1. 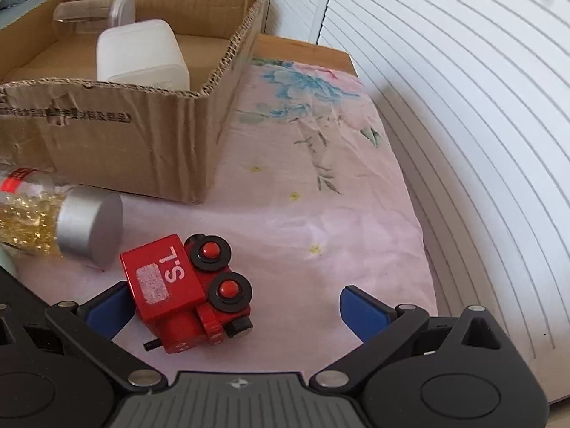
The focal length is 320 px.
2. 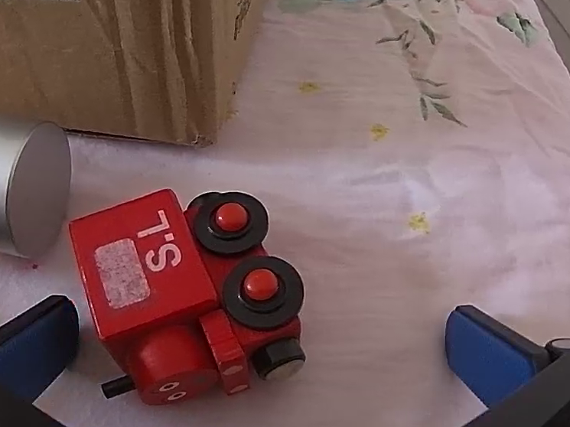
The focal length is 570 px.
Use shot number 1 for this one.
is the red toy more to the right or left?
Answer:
left
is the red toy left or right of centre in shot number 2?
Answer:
left
